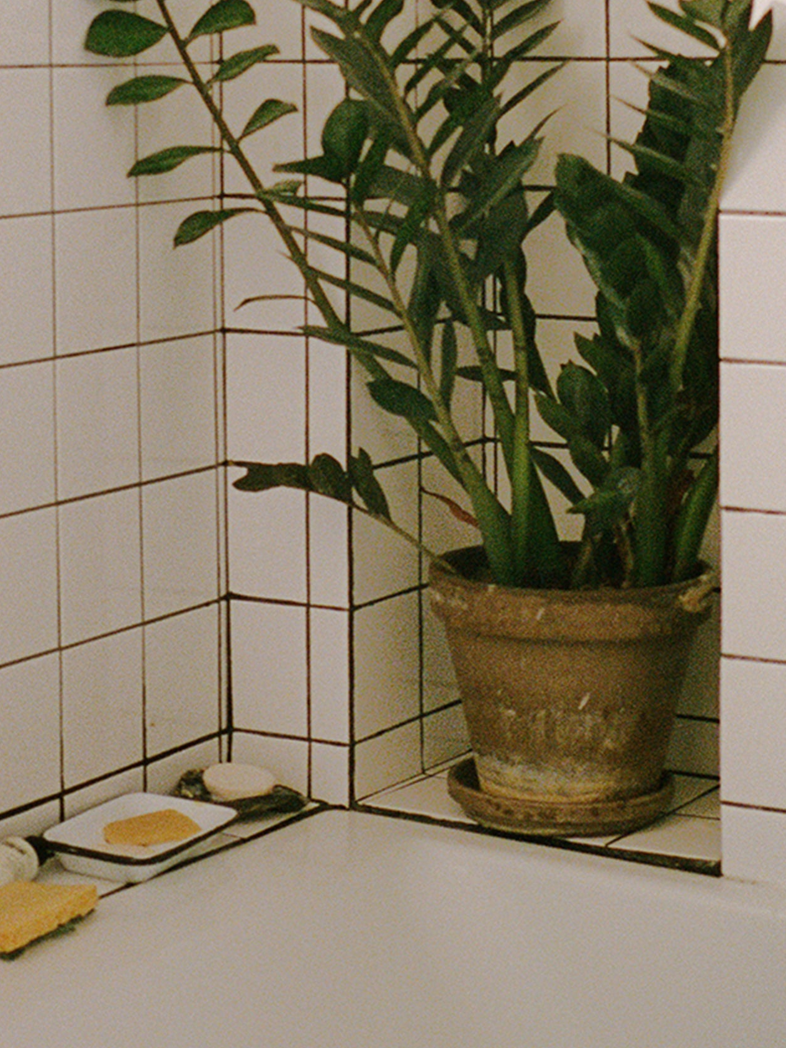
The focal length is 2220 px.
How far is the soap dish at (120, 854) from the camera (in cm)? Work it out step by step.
Endpoints: (72, 872), (222, 804)
Actual span ≈ 15.4 cm
Span in the image = √((222 - 72)² + (872 - 804)²) = 165 px
Depth = focal length × actual span / span in the image = 2220 × 15.4 / 165 = 207.2 cm
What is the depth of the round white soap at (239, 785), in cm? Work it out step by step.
Endpoints: (202, 779), (276, 779)
Actual span ≈ 7.5 cm
Span in the image = 276 - 202 = 74 px
Depth = focal length × actual span / span in the image = 2220 × 7.5 / 74 = 225.0 cm
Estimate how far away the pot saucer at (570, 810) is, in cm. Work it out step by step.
Endpoints: (447, 786), (670, 808)
Actual span ≈ 21.9 cm
Span in the image = √((670 - 447)² + (808 - 786)²) = 224 px
Depth = focal length × actual span / span in the image = 2220 × 21.9 / 224 = 217.0 cm
